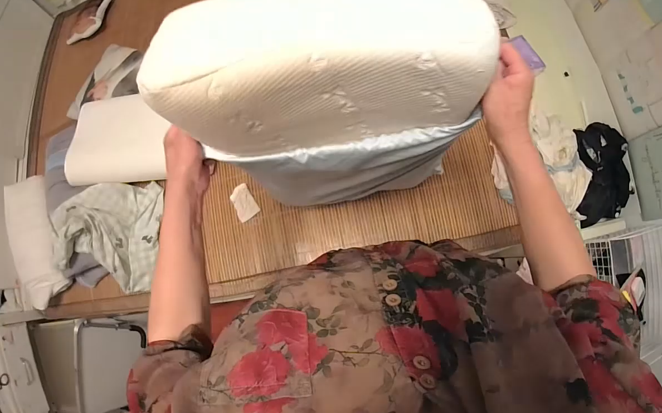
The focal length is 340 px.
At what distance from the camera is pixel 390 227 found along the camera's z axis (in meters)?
0.910

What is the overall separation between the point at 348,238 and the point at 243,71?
2.262ft

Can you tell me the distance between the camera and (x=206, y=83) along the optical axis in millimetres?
264

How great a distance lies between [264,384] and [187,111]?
0.790 feet

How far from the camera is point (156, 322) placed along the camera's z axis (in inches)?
14.43

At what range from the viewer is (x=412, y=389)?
0.611 ft

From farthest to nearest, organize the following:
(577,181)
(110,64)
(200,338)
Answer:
1. (110,64)
2. (577,181)
3. (200,338)

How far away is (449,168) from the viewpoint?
922 millimetres

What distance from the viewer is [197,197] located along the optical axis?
42.3 centimetres

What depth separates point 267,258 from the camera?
3.022 feet

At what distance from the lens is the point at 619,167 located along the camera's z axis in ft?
2.481

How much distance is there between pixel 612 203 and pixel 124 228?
1.439 m

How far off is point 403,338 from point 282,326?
0.095 meters

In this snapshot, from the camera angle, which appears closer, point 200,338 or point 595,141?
point 200,338

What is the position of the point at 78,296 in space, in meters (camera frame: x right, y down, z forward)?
(-0.890, 0.287, 0.927)

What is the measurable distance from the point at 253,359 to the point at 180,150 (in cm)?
29.0

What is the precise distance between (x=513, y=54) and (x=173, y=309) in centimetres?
48.8

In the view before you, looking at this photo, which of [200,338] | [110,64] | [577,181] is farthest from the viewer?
[110,64]

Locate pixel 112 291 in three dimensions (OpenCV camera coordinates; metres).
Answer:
(-0.727, 0.261, 0.938)

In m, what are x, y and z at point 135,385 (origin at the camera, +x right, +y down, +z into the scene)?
(-0.213, 0.184, 0.286)

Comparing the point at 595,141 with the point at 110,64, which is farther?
the point at 110,64

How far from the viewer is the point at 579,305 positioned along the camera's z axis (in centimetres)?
25.8
